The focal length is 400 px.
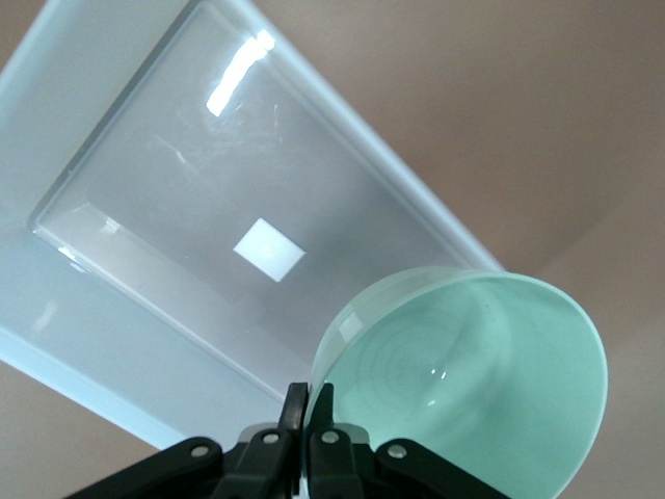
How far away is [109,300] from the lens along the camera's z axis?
1.034 feet

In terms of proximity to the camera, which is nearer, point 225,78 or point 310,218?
point 225,78

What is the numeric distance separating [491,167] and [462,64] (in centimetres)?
7.8

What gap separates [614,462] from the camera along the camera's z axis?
1.408 feet

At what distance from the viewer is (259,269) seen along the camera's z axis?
1.080 feet

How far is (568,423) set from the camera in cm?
17.2

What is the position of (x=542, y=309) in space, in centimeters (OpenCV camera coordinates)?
(8.9, 2.4, 17.1)

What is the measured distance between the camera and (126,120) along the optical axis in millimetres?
279

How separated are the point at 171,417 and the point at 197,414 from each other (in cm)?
2.0

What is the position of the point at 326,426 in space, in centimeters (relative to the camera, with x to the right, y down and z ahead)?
(-0.3, 5.4, 12.6)

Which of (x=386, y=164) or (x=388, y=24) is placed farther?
(x=386, y=164)

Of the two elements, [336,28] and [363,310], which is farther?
[336,28]

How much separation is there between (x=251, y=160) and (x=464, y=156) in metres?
0.159

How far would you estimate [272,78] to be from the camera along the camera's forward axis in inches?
10.80

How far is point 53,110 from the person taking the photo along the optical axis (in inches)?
10.78

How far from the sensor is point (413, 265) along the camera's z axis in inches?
13.09

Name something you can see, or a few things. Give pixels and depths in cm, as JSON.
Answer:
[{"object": "bowl", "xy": [488, 375], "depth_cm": 19.9}, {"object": "bin", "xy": [157, 218], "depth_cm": 31.0}]

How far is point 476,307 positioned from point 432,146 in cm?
15.0
